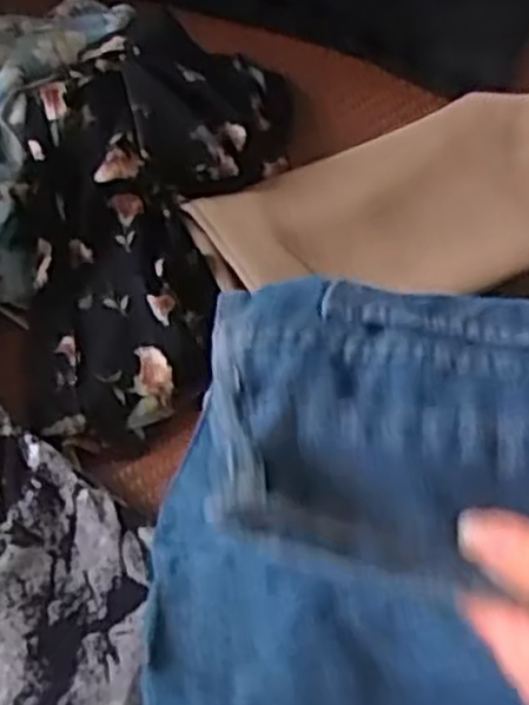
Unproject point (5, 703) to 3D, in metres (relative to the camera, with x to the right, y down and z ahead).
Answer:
(-0.145, 0.194, 0.518)

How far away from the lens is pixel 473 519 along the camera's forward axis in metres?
0.35

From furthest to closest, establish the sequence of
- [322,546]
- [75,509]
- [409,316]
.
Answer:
[75,509] > [409,316] > [322,546]

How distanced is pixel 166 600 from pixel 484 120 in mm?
441

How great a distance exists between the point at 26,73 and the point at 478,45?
0.38 meters

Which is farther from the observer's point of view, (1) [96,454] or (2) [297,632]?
(1) [96,454]

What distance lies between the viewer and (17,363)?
2.075ft

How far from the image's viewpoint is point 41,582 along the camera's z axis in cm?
54.7

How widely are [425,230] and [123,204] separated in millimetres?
217

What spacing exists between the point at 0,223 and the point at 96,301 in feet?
0.28

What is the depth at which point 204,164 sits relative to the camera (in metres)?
0.65

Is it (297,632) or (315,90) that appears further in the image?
(315,90)

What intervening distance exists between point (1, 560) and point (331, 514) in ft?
0.91

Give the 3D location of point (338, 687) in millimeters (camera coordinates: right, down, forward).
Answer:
(34, 160, 465)

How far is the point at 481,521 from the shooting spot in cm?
35.2

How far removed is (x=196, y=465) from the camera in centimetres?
49.9

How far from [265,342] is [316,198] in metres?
0.29

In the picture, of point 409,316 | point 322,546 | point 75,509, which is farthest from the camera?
point 75,509

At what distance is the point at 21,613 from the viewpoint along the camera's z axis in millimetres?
535

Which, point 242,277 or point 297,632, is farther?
point 242,277

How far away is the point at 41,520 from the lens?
562 millimetres

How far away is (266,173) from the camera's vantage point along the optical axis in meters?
0.69

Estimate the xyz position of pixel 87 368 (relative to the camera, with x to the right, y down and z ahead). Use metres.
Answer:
(-0.122, 0.011, 0.632)
